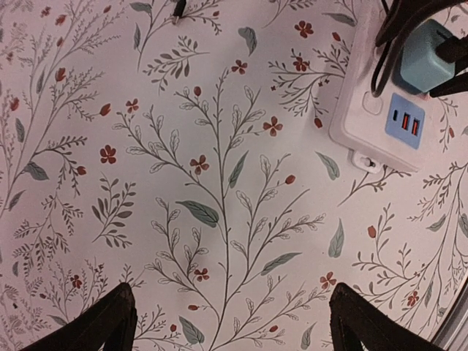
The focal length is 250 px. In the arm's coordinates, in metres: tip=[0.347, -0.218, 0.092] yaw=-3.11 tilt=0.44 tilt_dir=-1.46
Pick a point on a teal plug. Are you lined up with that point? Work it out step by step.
Teal plug: at (425, 71)
Where the gripper would land: (237, 241)
Gap right in the picture ~ 0.122 m
Gap up in the picture ~ 0.118 m
Picture right, in the arm's axes = (cos(yaw), sin(yaw)) = (cos(-3.11), sin(-3.11)) = (-1.000, -0.032)
Picture up, in the arm's axes = (-sin(yaw), cos(yaw)) = (0.032, -1.000)
Move = gap right * picture right + gap up * picture up = 0.122 * (-1.000, -0.032) + 0.118 * (0.032, -1.000) = (-0.118, -0.122) m
Goal = tip + move = (0.347, -0.218) + (-0.118, -0.122) = (0.229, -0.340) m
Distance to move = sqrt((-0.118)**2 + (-0.122)**2) = 0.170 m
Lined up (within 0.02 m)? 0.170 >= 0.02, so no
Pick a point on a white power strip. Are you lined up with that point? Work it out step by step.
White power strip: at (360, 123)
Where the gripper would land: (237, 241)
Gap right in the picture ~ 0.084 m
Gap up in the picture ~ 0.086 m
Picture right, in the arm's axes = (cos(yaw), sin(yaw)) = (cos(-3.11), sin(-3.11)) = (-1.000, -0.032)
Picture up, in the arm's axes = (-sin(yaw), cos(yaw)) = (0.032, -1.000)
Move = gap right * picture right + gap up * picture up = 0.084 * (-1.000, -0.032) + 0.086 * (0.032, -1.000) = (-0.081, -0.089) m
Goal = tip + move = (0.347, -0.218) + (-0.081, -0.089) = (0.266, -0.307) m
Distance to move = sqrt((-0.081)**2 + (-0.089)**2) = 0.120 m
Lined up (within 0.02 m)? 0.120 >= 0.02, so no
